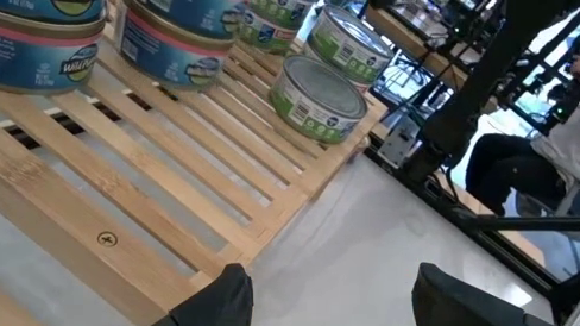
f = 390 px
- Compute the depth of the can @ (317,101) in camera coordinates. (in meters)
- 0.309 meters
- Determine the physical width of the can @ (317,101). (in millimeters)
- 75 millimeters
